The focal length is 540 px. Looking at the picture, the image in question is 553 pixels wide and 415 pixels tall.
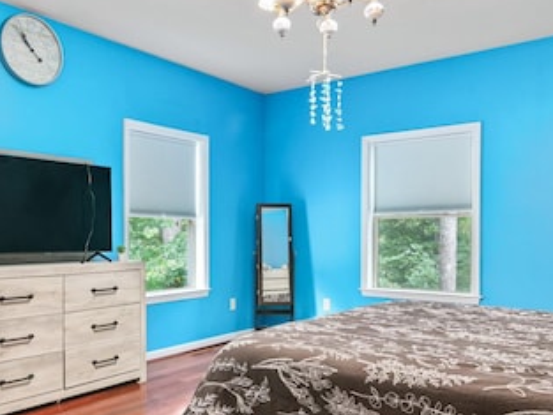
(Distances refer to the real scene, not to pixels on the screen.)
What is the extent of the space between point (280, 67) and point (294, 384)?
3.79 metres

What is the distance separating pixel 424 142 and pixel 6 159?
136 inches

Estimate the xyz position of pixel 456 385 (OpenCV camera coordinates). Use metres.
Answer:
(0.45, 0.46, 1.45)

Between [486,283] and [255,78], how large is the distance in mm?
2737

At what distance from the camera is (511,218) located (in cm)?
454

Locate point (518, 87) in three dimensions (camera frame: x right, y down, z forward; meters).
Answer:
(1.84, -0.93, 4.55)

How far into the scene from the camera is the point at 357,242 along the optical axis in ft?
17.0

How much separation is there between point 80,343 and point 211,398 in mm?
1887

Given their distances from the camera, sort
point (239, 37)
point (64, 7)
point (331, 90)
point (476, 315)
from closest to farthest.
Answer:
1. point (476, 315)
2. point (64, 7)
3. point (239, 37)
4. point (331, 90)

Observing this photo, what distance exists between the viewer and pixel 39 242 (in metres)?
3.28

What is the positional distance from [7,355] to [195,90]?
115 inches

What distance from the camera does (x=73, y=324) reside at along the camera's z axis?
328cm

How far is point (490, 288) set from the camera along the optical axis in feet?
15.1

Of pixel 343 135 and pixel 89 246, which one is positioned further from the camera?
pixel 343 135

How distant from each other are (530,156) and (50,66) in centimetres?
366

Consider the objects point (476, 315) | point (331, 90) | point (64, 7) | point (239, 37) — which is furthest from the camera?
point (331, 90)

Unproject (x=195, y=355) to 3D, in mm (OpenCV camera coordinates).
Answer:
(-722, 1302, 4610)

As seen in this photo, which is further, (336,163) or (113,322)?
(336,163)

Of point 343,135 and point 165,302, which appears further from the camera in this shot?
point 343,135

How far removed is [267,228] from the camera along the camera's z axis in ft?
17.9

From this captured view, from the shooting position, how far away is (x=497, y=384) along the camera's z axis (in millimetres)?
1447

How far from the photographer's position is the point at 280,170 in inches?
224

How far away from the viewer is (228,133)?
5.35 m
